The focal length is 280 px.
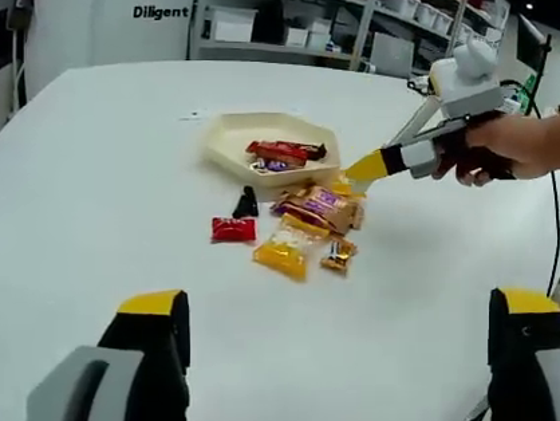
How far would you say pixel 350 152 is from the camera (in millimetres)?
484

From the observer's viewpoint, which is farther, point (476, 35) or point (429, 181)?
point (476, 35)

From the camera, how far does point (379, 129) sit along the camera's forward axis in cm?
60.6

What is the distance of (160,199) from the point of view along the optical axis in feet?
1.04

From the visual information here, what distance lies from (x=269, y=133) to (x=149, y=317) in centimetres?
43.1

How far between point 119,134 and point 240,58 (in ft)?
7.69

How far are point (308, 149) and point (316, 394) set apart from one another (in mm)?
338

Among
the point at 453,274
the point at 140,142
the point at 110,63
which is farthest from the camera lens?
the point at 110,63

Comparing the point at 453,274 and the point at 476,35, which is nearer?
the point at 453,274

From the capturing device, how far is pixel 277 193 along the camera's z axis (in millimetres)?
355

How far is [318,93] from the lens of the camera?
78.0 cm

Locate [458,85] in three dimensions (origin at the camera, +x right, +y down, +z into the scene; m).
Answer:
(0.169, -0.119, 0.213)

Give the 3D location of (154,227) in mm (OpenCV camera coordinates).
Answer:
(-134, 21, 283)

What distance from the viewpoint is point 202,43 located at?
1.86m

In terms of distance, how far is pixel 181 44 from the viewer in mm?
2186

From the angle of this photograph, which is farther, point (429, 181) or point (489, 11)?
point (489, 11)

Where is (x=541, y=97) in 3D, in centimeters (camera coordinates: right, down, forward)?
(481.3, -198.3, 326.3)

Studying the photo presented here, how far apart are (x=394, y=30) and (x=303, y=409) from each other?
11.881 feet

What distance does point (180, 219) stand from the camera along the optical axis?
29.8 cm

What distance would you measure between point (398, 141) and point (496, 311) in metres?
0.23

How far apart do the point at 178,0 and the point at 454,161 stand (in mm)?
2675

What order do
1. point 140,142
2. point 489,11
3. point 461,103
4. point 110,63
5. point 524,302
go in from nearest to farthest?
point 524,302 < point 461,103 < point 140,142 < point 110,63 < point 489,11

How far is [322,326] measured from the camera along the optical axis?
0.716 ft
